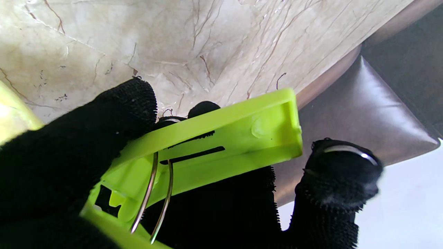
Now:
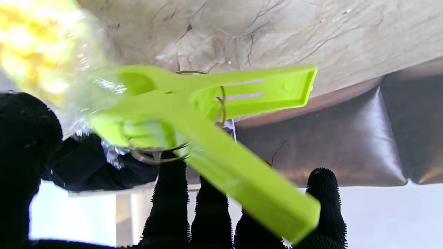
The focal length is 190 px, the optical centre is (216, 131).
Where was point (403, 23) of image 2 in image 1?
out of view
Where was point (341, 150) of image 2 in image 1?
[352, 133]
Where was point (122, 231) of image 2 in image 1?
out of view
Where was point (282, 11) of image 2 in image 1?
[217, 22]
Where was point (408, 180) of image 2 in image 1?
[439, 140]
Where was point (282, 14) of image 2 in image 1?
[218, 25]
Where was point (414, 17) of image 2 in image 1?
out of view
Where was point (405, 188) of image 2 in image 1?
[440, 151]
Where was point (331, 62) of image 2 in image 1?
[298, 51]
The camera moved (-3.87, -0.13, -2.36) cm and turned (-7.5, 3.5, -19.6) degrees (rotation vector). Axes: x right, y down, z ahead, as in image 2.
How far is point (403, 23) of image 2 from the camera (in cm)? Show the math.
Same point in image 1: out of view, so can't triangulate
Depth by eye ≈ 23.8 cm
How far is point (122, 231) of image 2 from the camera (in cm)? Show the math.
Same point in image 1: out of view, so can't triangulate
Depth by eye ≈ 96.6 cm
